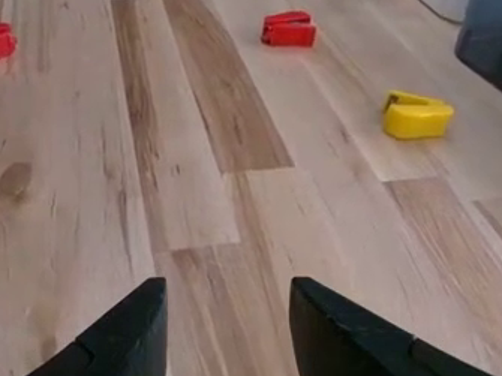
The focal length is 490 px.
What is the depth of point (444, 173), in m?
0.279
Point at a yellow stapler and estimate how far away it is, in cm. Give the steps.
Position in the image: (417, 116)
Edges: (384, 111), (447, 125)
Size in the image = sqrt((447 - 384)**2 + (125 - 111)**2) = 65 px
Real size ~ 3.9 cm
Distance = focal length * real size / size in the image = 490 * 3.9 / 65 = 29.4 cm
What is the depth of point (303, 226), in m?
0.245
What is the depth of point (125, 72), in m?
0.337
